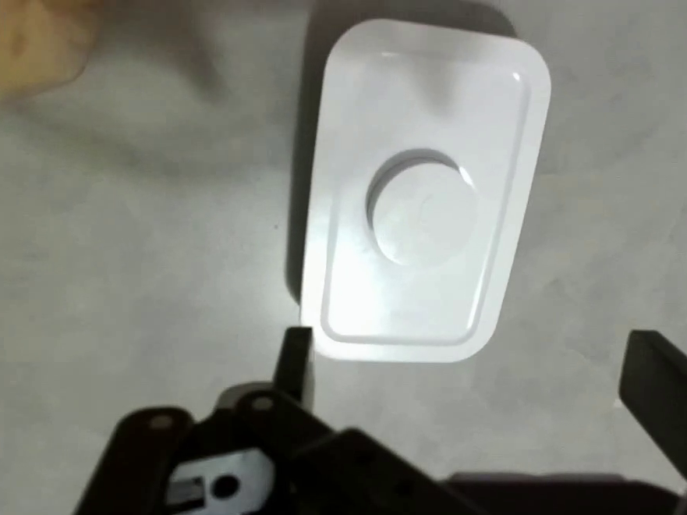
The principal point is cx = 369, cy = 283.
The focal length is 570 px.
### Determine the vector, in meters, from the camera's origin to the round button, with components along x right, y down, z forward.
(0.026, -0.037, 0.266)

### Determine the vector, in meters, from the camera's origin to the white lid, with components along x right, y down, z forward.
(0.031, -0.086, 0.259)

